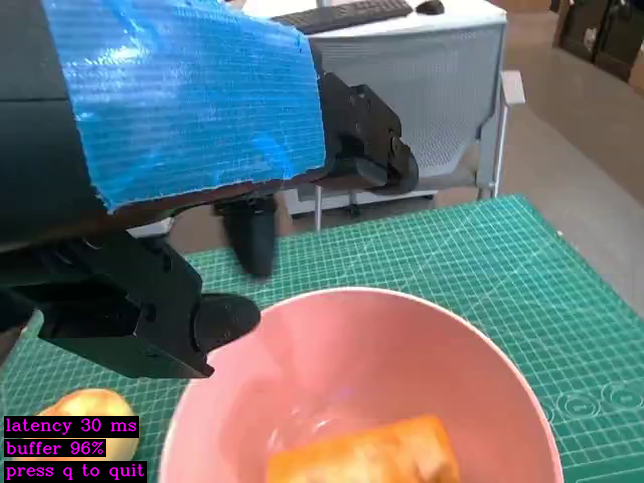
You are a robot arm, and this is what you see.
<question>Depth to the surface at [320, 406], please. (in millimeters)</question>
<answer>288 millimeters</answer>
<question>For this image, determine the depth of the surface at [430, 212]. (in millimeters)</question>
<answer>481 millimeters</answer>
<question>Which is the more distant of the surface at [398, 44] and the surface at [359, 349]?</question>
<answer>The surface at [398, 44]</answer>
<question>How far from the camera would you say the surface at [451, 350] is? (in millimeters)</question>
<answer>249 millimeters</answer>
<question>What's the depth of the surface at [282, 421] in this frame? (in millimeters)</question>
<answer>276 millimeters</answer>
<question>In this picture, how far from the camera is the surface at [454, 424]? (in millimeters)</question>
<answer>249 millimeters</answer>
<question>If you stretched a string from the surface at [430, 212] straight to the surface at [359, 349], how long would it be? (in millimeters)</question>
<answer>251 millimeters</answer>
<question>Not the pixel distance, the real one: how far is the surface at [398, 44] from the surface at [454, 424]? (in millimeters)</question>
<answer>788 millimeters</answer>
